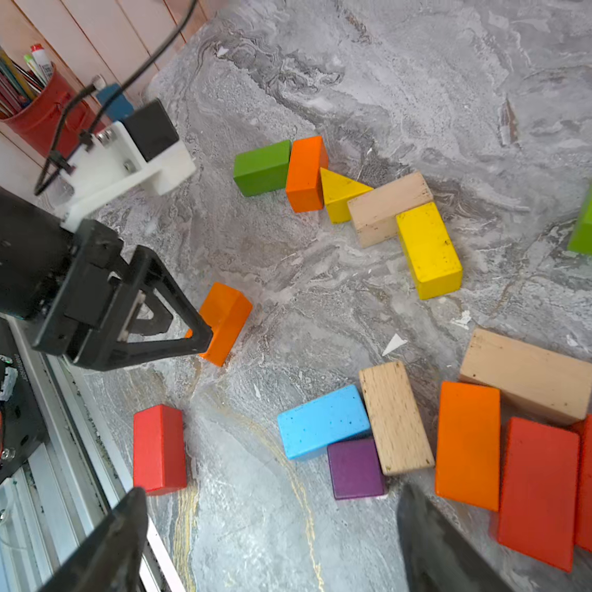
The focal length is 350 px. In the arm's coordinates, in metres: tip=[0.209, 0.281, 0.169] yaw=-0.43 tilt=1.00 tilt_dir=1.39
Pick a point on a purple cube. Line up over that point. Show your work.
Purple cube: pixel (355, 471)
Where the gripper would land: (366, 507)
Gap right in the image ≈ 0.000 m
Gap up in the image ≈ 0.017 m
Image right, in the arm's axes = (cos(yaw), sin(yaw)) = (cos(-0.43), sin(-0.43)) = (0.909, -0.417)
Image up, in the arm's axes = (-sin(yaw), cos(yaw)) = (0.417, 0.909)
Move = gap right · image right + gap up · image up = 0.000 · (0.909, -0.417) + 0.017 · (0.417, 0.909) = (0.007, 0.015) m
Target = tip + move = (0.209, 0.281) + (0.007, 0.015) = (0.216, 0.296) m
Length of the move = √(0.007² + 0.015²) = 0.017 m
Lined up before moving (within 0.02 m)? 0.017 < 0.02, so yes
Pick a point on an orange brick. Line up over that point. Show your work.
Orange brick: pixel (466, 482)
Where the gripper would land: (366, 507)
Gap right in the image ≈ 0.059 m
Gap up in the image ≈ 0.011 m
Image right, in the arm's axes = (cos(yaw), sin(yaw)) = (cos(-0.43), sin(-0.43)) = (0.909, -0.417)
Image up, in the arm's axes = (-sin(yaw), cos(yaw)) = (0.417, 0.909)
Move = gap right · image right + gap up · image up = 0.059 · (0.909, -0.417) + 0.011 · (0.417, 0.909) = (0.058, -0.015) m
Target = tip + move = (0.209, 0.281) + (0.058, -0.015) = (0.267, 0.266) m
Length of the move = √(0.058² + (-0.015)²) = 0.060 m
Lined up before moving (within 0.02 m)? 0.060 ≥ 0.02, so no
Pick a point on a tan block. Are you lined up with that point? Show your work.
Tan block: pixel (542, 380)
Where the gripper would land: (366, 507)
Gap right in the image ≈ 0.107 m
Gap up in the image ≈ 0.057 m
Image right, in the arm's axes = (cos(yaw), sin(yaw)) = (cos(-0.43), sin(-0.43)) = (0.909, -0.417)
Image up, in the arm's axes = (-sin(yaw), cos(yaw)) = (0.417, 0.909)
Move = gap right · image right + gap up · image up = 0.107 · (0.909, -0.417) + 0.057 · (0.417, 0.909) = (0.121, 0.007) m
Target = tip + move = (0.209, 0.281) + (0.121, 0.007) = (0.330, 0.288) m
Length of the move = √(0.121² + 0.007²) = 0.121 m
Lined up (within 0.02 m)? 0.121 ≥ 0.02, so no
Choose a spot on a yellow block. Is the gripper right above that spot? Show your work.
Yellow block: pixel (435, 265)
Where the gripper would land: (366, 507)
Gap right in the image ≈ 0.068 m
Gap up in the image ≈ 0.137 m
Image right, in the arm's axes = (cos(yaw), sin(yaw)) = (cos(-0.43), sin(-0.43)) = (0.909, -0.417)
Image up, in the arm's axes = (-sin(yaw), cos(yaw)) = (0.417, 0.909)
Move = gap right · image right + gap up · image up = 0.068 · (0.909, -0.417) + 0.137 · (0.417, 0.909) = (0.119, 0.096) m
Target = tip + move = (0.209, 0.281) + (0.119, 0.096) = (0.328, 0.377) m
Length of the move = √(0.119² + 0.096²) = 0.153 m
Lined up (within 0.02 m)? 0.153 ≥ 0.02, so no
